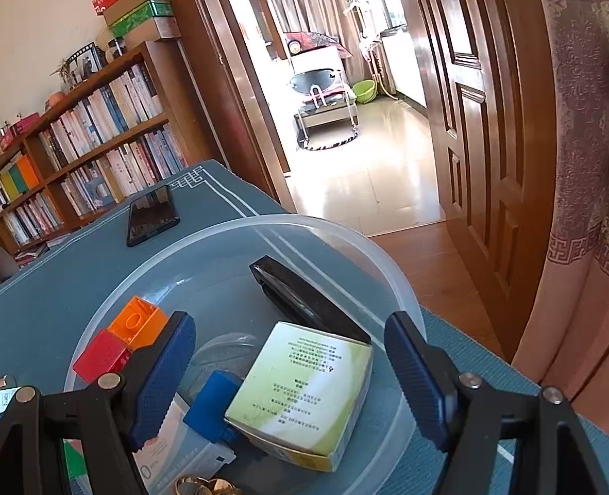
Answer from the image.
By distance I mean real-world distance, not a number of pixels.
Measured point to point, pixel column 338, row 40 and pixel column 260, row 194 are 4.546 metres apart.
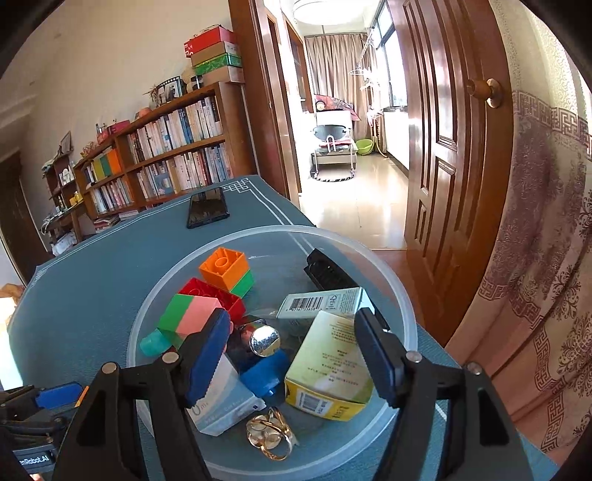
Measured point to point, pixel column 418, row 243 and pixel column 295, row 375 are 1.144 metres apart.
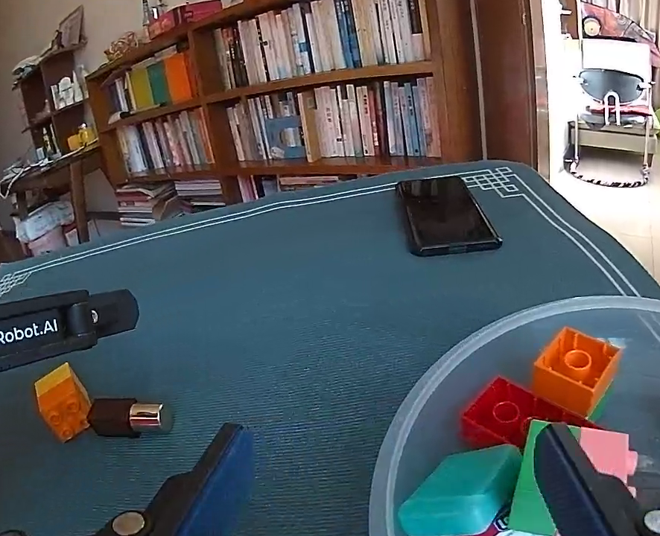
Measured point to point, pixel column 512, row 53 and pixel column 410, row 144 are 0.364 metres apart.
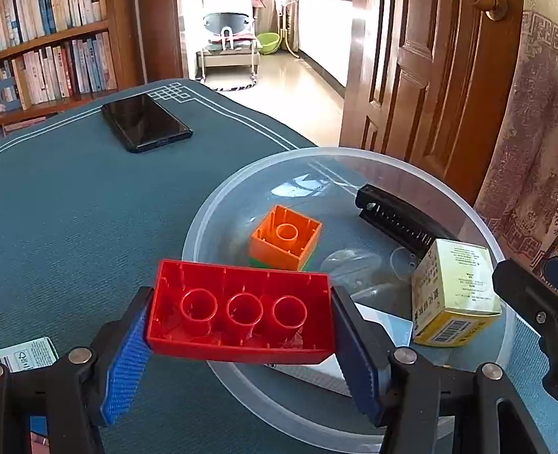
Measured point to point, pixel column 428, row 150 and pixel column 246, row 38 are 2.480 metres apart.
